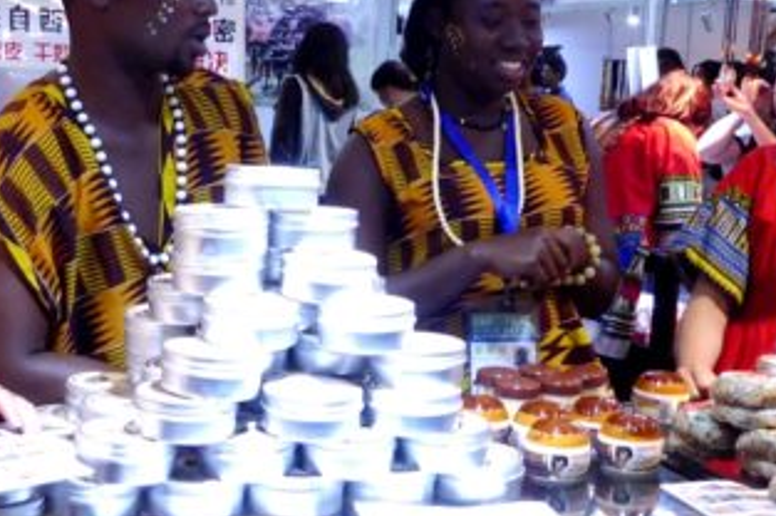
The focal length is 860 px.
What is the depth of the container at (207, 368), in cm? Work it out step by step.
Opposite edges: (161, 360), (263, 379)
Physical span ~ 9.5 cm
Apparent span = sqrt((263 - 161)**2 + (379 - 360)**2) = 104 px
Distance from the camera = focal length * physical span / apparent span = 860 * 9.5 / 104 = 78.6 cm
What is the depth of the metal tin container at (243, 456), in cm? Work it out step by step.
Opposite edges: (205, 465), (295, 447)
Physical span ~ 8.6 cm
Apparent span = sqrt((295 - 205)**2 + (465 - 447)**2) = 92 px
Distance from the camera = focal length * physical span / apparent span = 860 * 8.6 / 92 = 80.4 cm
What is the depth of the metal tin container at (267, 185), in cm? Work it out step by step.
Opposite edges: (224, 188), (322, 188)
Physical span ~ 9.7 cm
Apparent span = 322 - 224 = 98 px
Distance from the camera = focal length * physical span / apparent span = 860 * 9.7 / 98 = 85.1 cm
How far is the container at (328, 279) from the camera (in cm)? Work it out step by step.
Opposite edges: (282, 278), (378, 276)
Physical span ~ 9.3 cm
Apparent span = sqrt((378 - 282)**2 + (278 - 276)**2) = 96 px
Distance from the camera = focal length * physical span / apparent span = 860 * 9.3 / 96 = 83.3 cm
